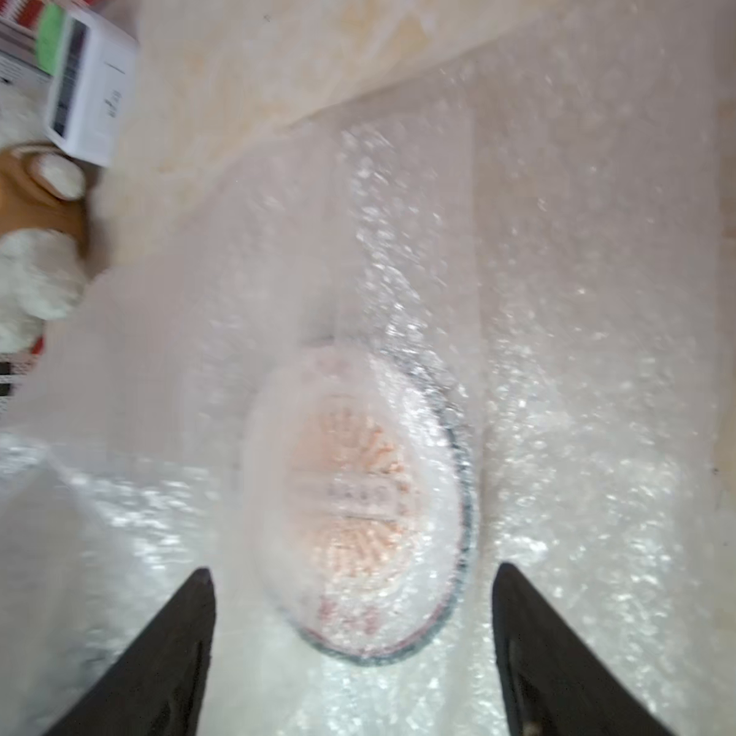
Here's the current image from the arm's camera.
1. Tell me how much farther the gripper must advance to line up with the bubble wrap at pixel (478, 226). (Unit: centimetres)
16.3cm
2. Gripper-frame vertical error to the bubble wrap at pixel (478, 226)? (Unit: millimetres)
51mm up
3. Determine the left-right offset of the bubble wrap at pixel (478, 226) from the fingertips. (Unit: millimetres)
70mm to the right
